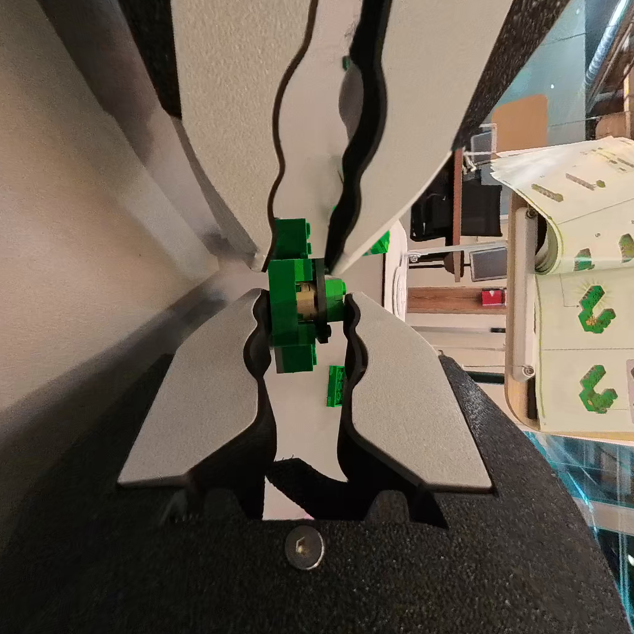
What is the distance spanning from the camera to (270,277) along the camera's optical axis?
11.8cm

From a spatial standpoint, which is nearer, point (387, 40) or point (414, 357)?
point (387, 40)

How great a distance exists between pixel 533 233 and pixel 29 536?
19.19 inches

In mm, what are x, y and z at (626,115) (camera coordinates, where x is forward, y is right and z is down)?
(3516, 3178, -2069)

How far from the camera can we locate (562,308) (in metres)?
0.401

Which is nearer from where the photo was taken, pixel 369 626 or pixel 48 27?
pixel 369 626

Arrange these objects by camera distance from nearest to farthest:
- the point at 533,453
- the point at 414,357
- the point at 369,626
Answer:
the point at 369,626 → the point at 533,453 → the point at 414,357

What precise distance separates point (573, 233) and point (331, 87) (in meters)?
0.289

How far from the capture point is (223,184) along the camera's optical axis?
8.7 centimetres

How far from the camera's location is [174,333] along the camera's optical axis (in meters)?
0.116

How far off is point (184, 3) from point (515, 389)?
46.6cm

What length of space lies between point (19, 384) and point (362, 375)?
0.082m

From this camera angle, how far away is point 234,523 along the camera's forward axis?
0.051m

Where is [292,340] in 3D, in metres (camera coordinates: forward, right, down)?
(0.122, -0.009, 0.009)

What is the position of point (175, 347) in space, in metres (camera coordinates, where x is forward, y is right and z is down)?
(0.117, -0.051, 0.011)

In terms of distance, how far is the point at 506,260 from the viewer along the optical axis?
2.698m

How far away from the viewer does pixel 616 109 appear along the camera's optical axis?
11.759 feet

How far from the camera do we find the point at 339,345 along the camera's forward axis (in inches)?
10.93

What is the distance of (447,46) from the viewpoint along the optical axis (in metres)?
0.074

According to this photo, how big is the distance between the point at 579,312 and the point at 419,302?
2161 mm

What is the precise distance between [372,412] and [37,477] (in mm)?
83

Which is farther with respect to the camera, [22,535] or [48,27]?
[48,27]

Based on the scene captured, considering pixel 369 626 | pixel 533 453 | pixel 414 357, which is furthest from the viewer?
pixel 414 357
